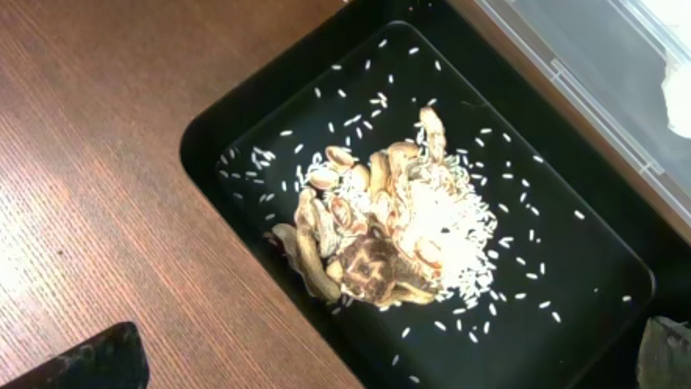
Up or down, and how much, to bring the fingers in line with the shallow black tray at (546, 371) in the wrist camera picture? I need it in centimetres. 17.2 down
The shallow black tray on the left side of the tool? Nope
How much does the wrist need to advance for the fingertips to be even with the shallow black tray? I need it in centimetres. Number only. 14.9
